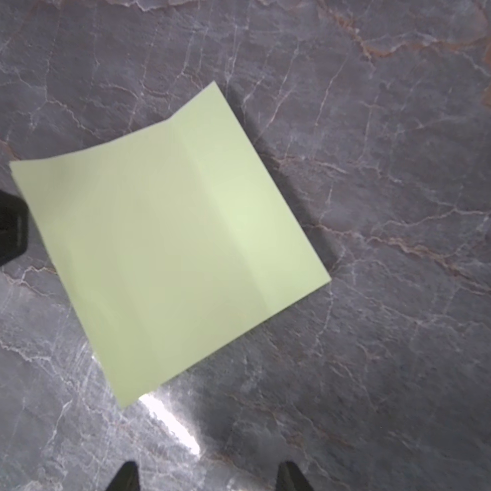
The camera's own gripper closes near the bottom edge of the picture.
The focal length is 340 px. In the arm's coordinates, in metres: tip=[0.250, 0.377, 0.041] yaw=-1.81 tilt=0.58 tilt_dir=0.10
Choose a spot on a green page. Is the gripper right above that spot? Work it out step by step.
Green page: at (182, 252)
Where the gripper would land: (225, 442)
Gap right in the picture ≈ -0.015 m
Gap up in the picture ≈ 0.067 m
Picture right, in the arm's axes = (cos(yaw), sin(yaw)) = (cos(-1.81), sin(-1.81)) = (-0.237, -0.972)
Picture up, in the arm's axes = (-sin(yaw), cos(yaw)) = (0.972, -0.237)
Move = gap right × picture right + gap up × picture up = -0.015 × (-0.237, -0.972) + 0.067 × (0.972, -0.237) = (0.069, -0.001) m
New position = tip + move = (0.250, 0.377) + (0.069, -0.001) = (0.319, 0.376) m
Distance to move = √(0.069² + (-0.001)²) = 0.069 m
Lined up (within 0.02 m)? 0.069 ≥ 0.02, so no
